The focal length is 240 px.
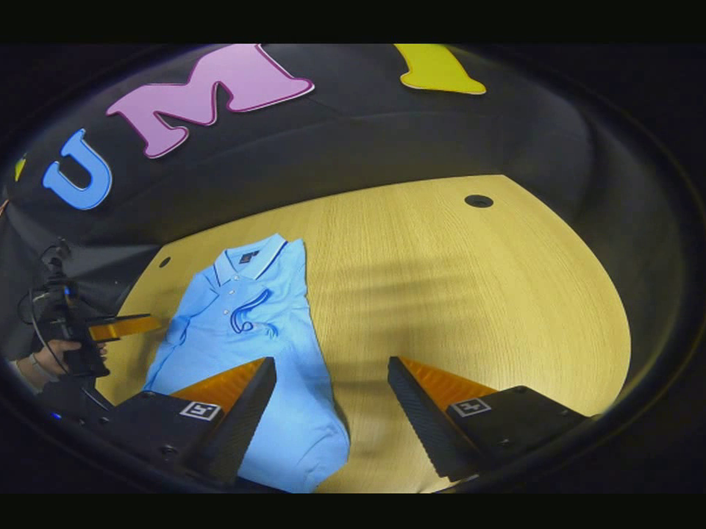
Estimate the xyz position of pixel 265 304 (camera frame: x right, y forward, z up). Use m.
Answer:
(-0.137, 0.347, -0.072)

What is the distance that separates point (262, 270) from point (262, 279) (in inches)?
1.10

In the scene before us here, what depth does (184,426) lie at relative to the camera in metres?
0.04

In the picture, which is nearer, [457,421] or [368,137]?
[457,421]

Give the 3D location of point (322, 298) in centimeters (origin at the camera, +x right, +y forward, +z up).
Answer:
(-4.5, 34.1, -5.8)

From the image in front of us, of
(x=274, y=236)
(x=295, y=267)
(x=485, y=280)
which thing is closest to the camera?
(x=485, y=280)

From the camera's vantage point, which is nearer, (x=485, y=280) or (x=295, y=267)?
(x=485, y=280)

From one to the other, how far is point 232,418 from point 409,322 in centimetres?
24.7

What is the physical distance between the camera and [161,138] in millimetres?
295

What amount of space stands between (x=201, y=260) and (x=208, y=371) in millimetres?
365

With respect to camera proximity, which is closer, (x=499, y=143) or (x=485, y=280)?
(x=485, y=280)

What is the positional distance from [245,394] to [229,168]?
52.2 cm

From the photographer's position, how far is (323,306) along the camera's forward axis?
0.33 metres

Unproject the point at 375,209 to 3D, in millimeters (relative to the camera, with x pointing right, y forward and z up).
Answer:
(50, 487, 134)

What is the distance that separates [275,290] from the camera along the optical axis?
36.9cm

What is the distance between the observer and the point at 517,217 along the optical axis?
370mm

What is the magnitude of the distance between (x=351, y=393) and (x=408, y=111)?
0.53 m

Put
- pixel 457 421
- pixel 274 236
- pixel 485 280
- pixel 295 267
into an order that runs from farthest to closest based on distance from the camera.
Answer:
pixel 274 236
pixel 295 267
pixel 485 280
pixel 457 421

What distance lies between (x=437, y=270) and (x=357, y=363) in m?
0.19

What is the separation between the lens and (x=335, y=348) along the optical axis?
0.28 metres

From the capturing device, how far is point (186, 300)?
1.298ft

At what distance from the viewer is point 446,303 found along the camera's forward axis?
0.29 m

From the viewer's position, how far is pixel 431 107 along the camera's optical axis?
347mm
